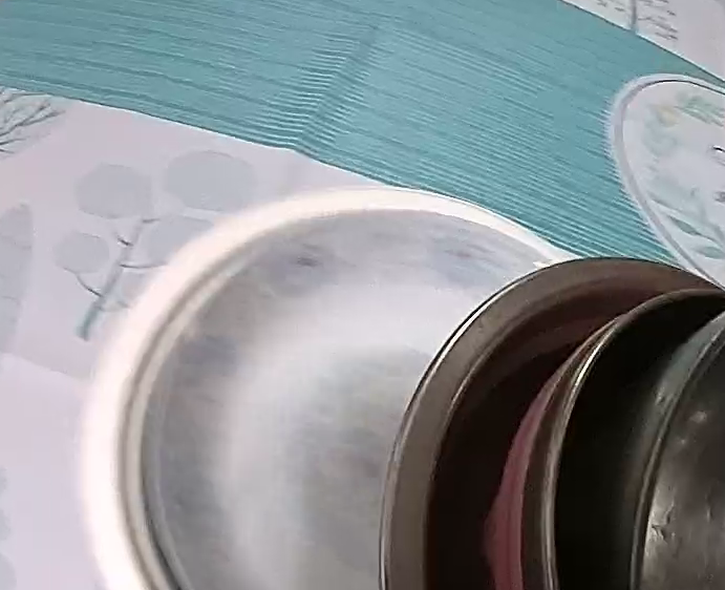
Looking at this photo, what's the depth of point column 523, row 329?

11.9 centimetres

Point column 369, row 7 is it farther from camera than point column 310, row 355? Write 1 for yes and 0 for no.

1

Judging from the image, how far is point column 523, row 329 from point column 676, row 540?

6.1 centimetres

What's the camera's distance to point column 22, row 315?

24.4 centimetres

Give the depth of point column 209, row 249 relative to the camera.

24.7 centimetres

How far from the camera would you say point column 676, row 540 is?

12.3 centimetres

